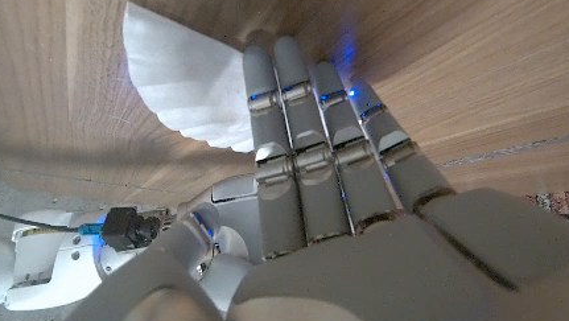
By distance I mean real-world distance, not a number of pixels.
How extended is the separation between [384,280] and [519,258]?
24mm

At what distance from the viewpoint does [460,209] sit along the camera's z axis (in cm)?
6.7

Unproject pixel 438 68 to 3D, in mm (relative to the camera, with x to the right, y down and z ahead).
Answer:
(75, -41, 147)

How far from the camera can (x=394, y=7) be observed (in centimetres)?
11.3

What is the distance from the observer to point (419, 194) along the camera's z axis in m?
0.086

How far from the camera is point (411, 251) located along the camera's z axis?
63 millimetres

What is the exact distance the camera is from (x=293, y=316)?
0.197ft

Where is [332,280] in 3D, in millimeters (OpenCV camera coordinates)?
(10, 23, 63)

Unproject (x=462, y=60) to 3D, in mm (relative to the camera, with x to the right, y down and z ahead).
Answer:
(83, -43, 142)

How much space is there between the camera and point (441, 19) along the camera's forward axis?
11.8 cm

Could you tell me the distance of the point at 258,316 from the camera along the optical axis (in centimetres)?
6.3

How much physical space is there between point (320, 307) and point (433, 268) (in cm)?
2.3

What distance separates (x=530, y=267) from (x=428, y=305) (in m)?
0.018

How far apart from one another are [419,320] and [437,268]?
1.1cm

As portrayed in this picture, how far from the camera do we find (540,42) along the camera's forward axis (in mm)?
130

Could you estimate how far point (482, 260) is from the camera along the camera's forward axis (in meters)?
0.058

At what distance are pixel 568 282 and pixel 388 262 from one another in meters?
0.027
